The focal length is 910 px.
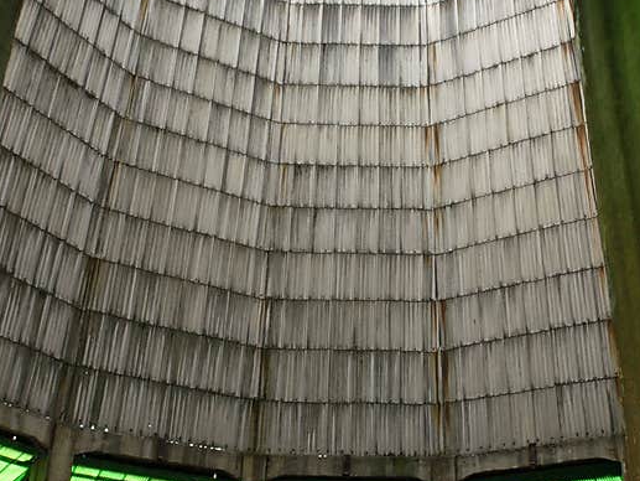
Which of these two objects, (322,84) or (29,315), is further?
(322,84)

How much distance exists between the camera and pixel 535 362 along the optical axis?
24.5 m

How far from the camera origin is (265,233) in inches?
1042

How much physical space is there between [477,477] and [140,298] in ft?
33.6

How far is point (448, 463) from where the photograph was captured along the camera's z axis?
81.5ft

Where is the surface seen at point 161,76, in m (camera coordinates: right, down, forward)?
(-4.55, -4.71, 26.02)

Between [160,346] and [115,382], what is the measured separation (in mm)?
1489

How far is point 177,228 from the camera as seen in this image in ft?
83.6

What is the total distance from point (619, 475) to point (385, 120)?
11.8 meters

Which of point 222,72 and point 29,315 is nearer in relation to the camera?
point 29,315

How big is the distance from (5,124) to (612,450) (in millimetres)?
17274

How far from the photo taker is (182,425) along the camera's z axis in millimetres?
24403

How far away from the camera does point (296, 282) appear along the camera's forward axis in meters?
26.1

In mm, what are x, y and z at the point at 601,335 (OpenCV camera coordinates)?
(7296, 2452, 23835)

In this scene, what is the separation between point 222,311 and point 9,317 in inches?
227

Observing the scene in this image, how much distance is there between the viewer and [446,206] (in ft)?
87.5

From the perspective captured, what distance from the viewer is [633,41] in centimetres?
774

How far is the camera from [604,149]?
25.8 feet

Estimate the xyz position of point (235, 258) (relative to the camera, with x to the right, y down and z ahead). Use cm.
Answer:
(-239, 50, 2597)

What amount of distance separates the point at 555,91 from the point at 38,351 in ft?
51.8
